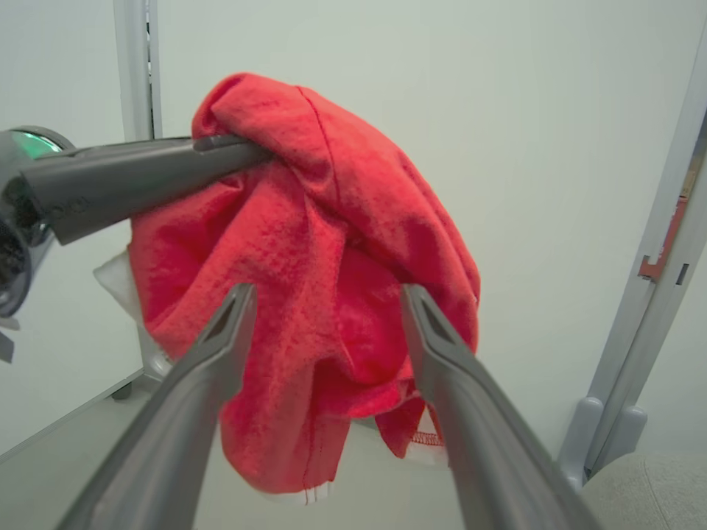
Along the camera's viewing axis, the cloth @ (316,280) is 130 millimeters out.
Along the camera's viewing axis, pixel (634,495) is 388 millimeters out.
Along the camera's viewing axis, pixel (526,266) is 658 millimeters out.
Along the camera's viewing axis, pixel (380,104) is 653 millimeters out.
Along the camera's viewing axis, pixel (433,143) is 648 millimeters out.
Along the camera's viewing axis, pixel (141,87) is 715 millimeters out.
